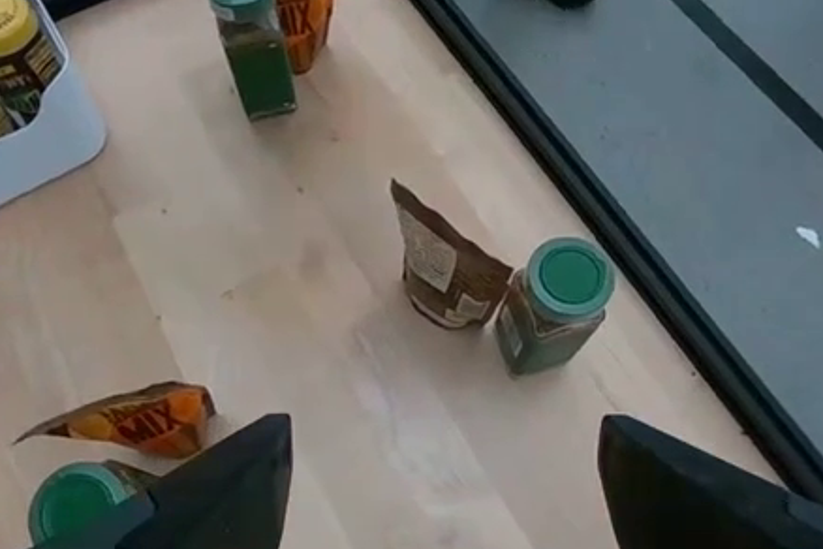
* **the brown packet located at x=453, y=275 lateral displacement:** Right by 3 centimetres
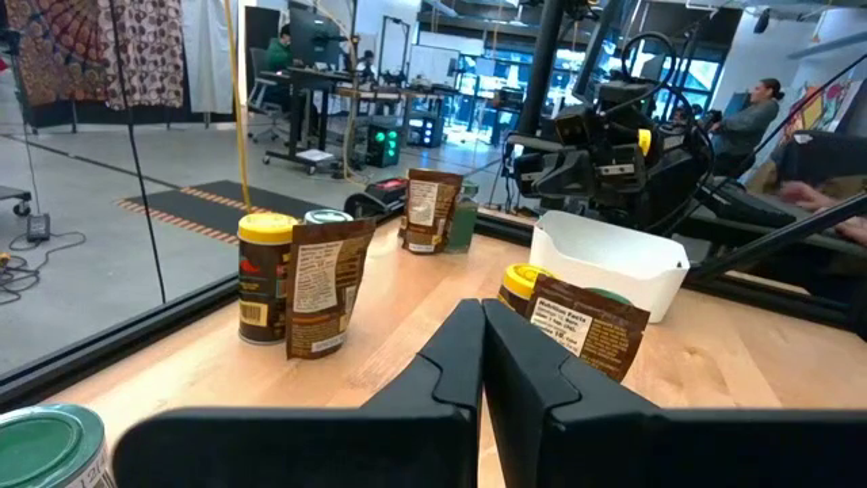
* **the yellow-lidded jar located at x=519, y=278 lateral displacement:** Right by 5 centimetres
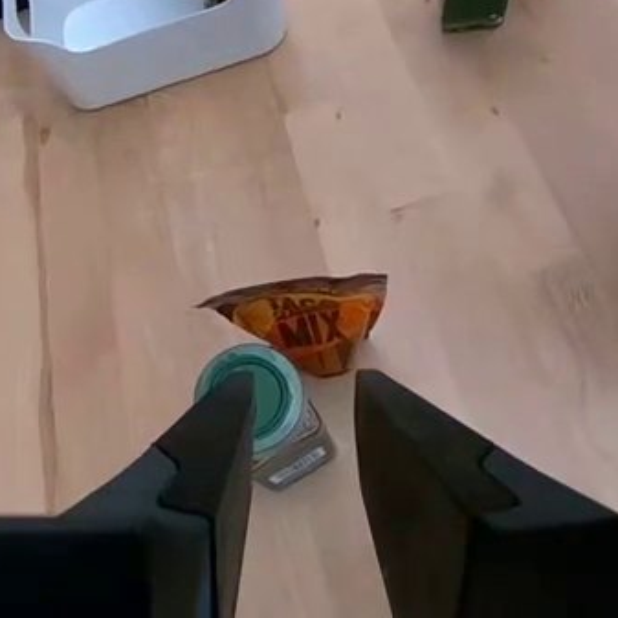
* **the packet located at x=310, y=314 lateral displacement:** Right by 2 centimetres
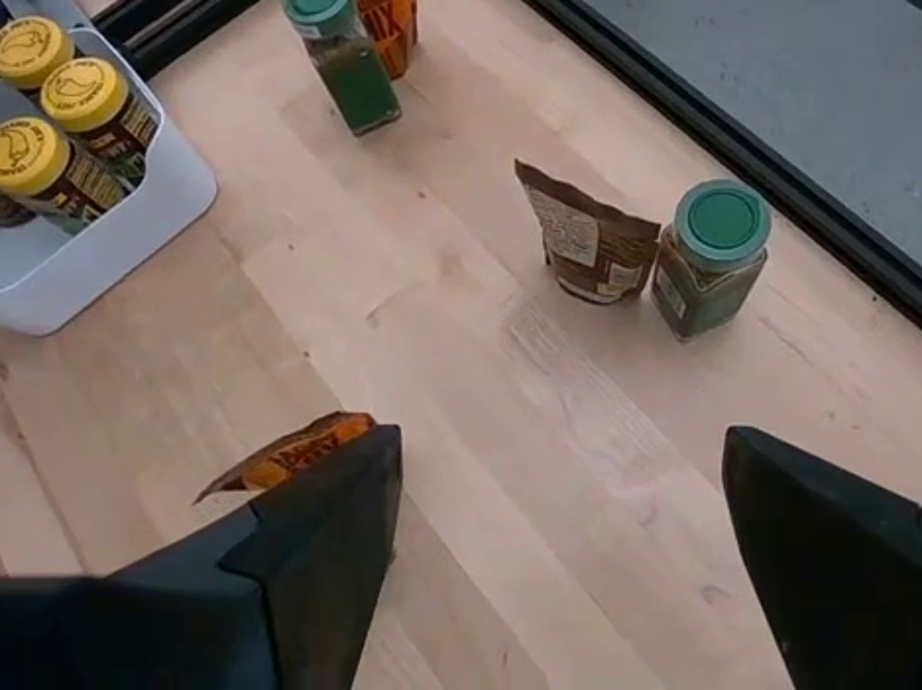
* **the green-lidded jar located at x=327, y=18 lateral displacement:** Left by 12 centimetres
